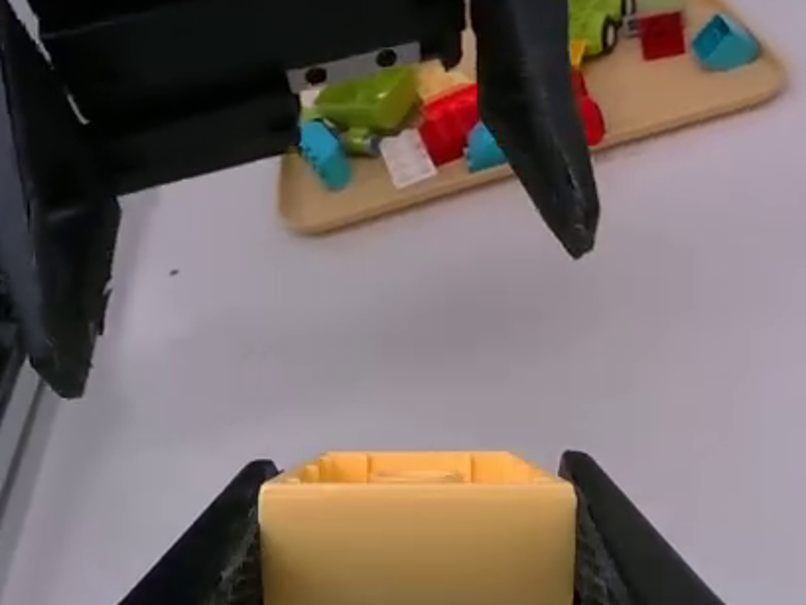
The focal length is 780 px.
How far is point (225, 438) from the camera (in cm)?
44.9
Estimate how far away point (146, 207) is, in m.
0.658
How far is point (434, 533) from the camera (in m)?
0.078
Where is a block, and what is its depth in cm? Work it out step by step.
Position in the image: (722, 46)
Edges: (704, 27), (741, 64)
Span in the image = sqrt((741 - 704)**2 + (64 - 27)**2) = 52 px
Real span ~ 3.9 cm
Distance from the camera = focal length * real span / span in the image = 780 * 3.9 / 52 = 58.5 cm
